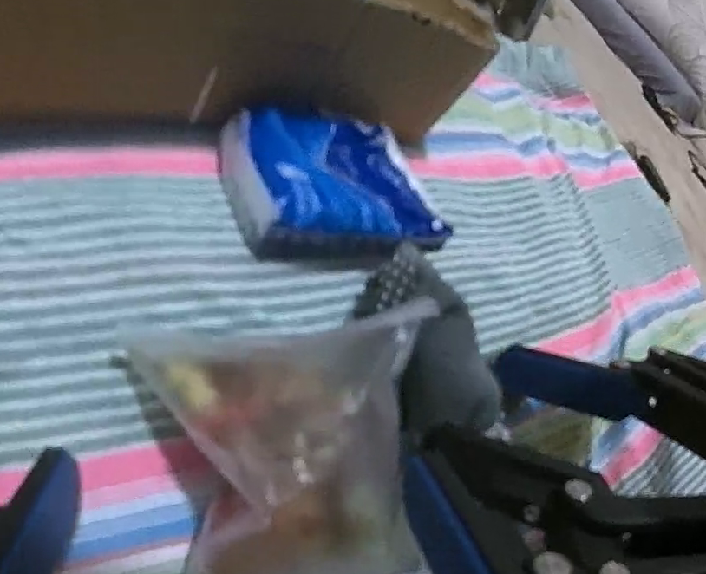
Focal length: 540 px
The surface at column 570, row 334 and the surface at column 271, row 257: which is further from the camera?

the surface at column 570, row 334

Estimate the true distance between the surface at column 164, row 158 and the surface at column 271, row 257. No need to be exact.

about 0.05 m

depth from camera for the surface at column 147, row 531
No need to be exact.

about 0.12 m

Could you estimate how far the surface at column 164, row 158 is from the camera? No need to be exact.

about 0.17 m

